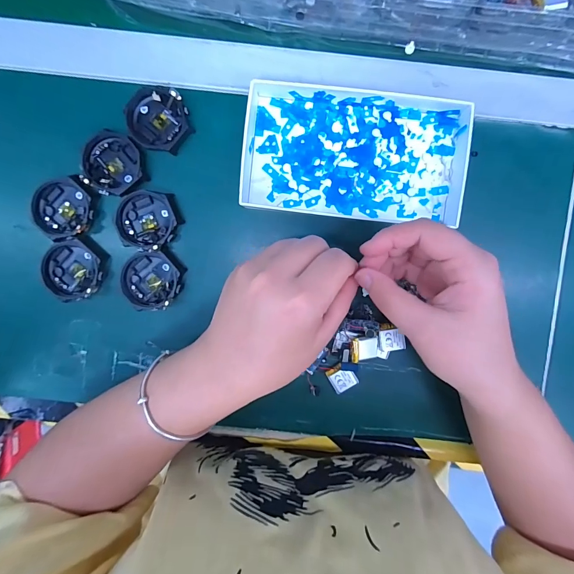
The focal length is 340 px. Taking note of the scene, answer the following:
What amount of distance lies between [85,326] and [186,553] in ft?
0.657

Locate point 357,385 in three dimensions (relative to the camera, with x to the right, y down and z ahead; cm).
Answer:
(6.3, 8.6, 30.1)

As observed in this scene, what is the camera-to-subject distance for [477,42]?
0.244m

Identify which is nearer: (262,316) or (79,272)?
(262,316)

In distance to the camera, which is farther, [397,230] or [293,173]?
[293,173]

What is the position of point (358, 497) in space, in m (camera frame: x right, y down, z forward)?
(0.052, 0.149, 0.250)

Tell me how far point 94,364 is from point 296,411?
186 mm

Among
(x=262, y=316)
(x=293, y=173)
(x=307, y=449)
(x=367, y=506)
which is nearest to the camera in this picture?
(x=262, y=316)

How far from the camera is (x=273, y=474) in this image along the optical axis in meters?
0.269

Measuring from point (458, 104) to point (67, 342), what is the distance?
39.0 cm

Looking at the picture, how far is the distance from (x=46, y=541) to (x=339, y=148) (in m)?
0.335

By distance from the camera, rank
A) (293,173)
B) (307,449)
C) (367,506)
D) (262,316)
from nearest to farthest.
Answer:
(262,316)
(367,506)
(293,173)
(307,449)

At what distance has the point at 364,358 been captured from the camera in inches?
11.33

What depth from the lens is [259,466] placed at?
0.898 feet

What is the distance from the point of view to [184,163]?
0.975ft

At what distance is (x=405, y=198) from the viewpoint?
0.903 ft

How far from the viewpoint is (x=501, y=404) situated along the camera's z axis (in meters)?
0.203

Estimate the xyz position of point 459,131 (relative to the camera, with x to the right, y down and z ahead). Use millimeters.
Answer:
(142, -128, 260)

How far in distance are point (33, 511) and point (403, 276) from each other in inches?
11.47

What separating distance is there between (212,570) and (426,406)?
201mm

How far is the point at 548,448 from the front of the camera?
0.224 m

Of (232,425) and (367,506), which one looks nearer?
(367,506)

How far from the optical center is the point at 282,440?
31.2 centimetres
